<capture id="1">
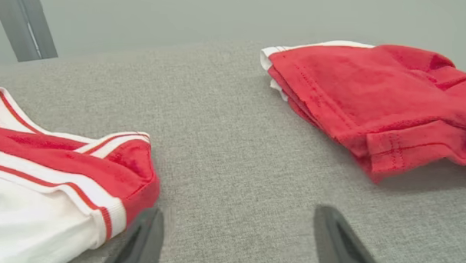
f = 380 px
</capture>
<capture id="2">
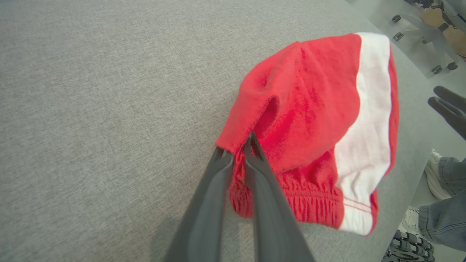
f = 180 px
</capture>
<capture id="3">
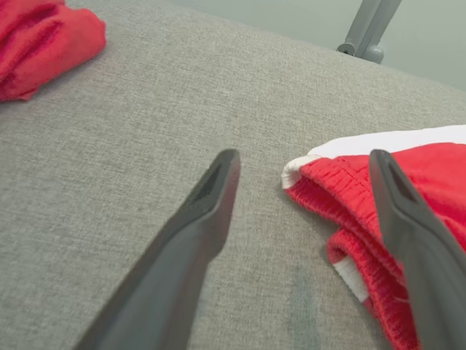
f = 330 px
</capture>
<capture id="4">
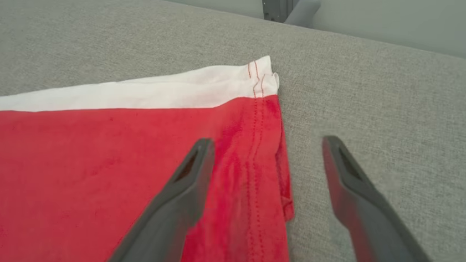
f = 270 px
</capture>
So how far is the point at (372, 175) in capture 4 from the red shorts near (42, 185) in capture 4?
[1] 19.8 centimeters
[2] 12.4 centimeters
[1] 19.8 centimeters

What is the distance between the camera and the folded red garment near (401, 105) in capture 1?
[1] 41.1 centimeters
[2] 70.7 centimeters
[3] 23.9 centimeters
[3] 23.9 centimeters

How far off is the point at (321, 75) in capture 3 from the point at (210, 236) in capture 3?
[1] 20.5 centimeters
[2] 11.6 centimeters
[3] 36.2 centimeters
[1] 20.5 centimeters

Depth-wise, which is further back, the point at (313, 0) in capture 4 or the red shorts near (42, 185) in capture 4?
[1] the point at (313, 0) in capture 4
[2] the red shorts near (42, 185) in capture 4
[1] the point at (313, 0) in capture 4

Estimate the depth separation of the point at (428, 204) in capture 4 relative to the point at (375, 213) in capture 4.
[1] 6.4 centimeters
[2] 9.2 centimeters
[1] 6.4 centimeters

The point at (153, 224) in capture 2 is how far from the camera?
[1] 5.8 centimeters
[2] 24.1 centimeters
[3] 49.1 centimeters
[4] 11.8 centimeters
[4] 11.8 centimeters

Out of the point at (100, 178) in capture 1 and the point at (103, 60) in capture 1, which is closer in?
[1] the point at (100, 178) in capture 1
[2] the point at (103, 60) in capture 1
[1] the point at (100, 178) in capture 1

